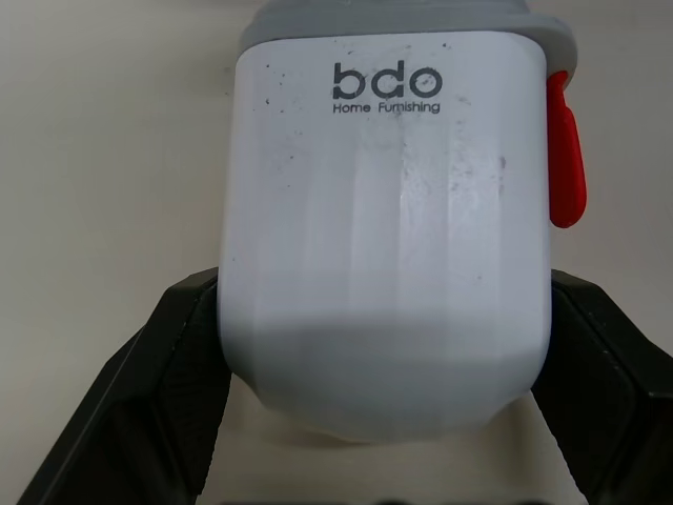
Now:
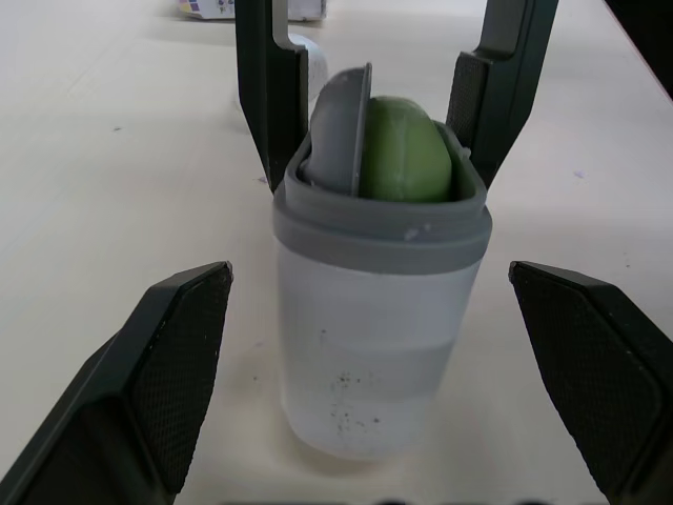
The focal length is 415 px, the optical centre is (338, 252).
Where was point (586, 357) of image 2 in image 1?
on the gripper
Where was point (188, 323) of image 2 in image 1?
on the gripper
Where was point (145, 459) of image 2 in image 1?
on the gripper
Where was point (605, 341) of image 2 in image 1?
on the gripper
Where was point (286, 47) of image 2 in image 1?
out of view
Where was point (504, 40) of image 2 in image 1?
out of view
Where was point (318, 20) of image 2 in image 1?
out of view
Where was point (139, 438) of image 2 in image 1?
on the gripper
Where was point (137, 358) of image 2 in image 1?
on the gripper
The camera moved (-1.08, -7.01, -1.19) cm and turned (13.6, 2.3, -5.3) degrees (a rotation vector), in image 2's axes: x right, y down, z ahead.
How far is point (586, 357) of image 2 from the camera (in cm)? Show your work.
In image 1: it moves with the camera, so can't triangulate
Depth ≈ 7.2 cm
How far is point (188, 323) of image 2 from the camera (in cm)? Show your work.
In image 1: it moves with the camera, so can't triangulate
Depth ≈ 7.3 cm
